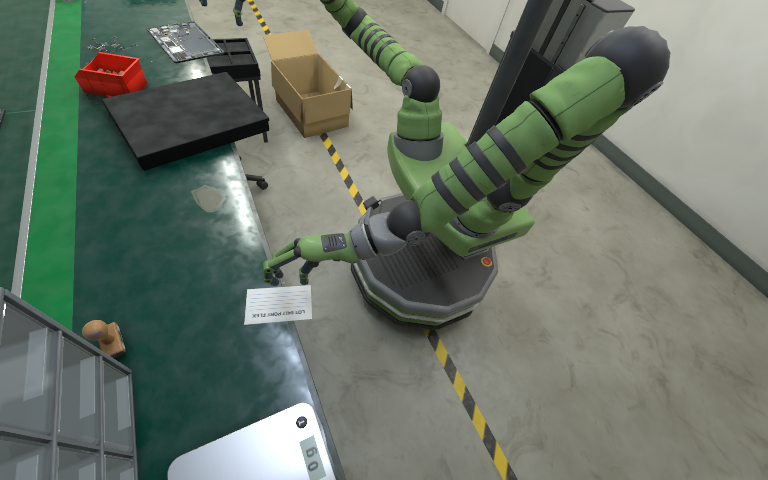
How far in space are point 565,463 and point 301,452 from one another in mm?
1204

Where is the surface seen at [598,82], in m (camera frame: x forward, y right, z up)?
(0.443, 0.278, 0.204)

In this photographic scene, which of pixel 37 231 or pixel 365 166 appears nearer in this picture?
pixel 37 231

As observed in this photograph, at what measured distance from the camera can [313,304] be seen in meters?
1.503

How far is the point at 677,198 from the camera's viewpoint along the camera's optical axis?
2.182m

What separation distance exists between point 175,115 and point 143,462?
804mm

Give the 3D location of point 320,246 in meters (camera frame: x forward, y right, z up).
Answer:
(0.570, -0.106, -0.011)

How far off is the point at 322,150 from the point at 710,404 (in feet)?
7.525

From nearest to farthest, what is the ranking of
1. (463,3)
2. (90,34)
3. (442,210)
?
(442,210) < (90,34) < (463,3)

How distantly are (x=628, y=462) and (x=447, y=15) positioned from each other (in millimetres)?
4006

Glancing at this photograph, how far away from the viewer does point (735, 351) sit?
1678 millimetres

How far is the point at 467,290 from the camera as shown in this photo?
1.353m

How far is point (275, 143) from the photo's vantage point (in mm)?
2084

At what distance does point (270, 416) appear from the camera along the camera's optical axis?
55.7 cm

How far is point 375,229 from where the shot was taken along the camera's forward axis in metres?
0.566

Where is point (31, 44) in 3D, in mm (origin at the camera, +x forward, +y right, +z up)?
(1086, -1119, 621)

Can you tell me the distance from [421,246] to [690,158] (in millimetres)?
1887

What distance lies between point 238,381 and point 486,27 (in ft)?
12.004

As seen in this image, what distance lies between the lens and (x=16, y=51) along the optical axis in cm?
105.4

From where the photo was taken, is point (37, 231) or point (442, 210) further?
point (37, 231)

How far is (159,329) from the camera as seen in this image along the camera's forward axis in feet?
2.064

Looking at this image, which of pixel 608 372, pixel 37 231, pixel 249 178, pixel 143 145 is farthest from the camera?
pixel 249 178
